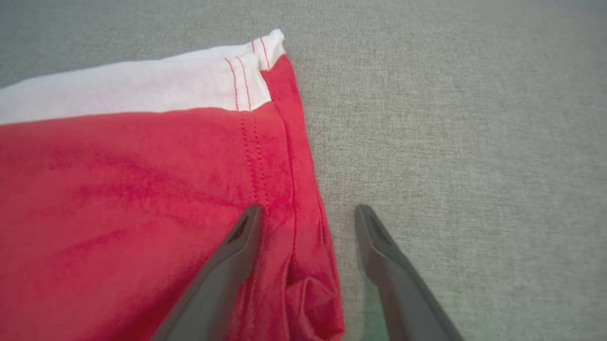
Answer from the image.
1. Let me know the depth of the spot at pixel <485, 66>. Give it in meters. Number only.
0.115
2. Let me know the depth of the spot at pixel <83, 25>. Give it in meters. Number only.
0.144
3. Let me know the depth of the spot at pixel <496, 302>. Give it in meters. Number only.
0.081
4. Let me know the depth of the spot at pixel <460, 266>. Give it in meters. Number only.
0.085
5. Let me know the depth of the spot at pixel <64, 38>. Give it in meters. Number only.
0.140
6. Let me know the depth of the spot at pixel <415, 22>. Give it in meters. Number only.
0.127
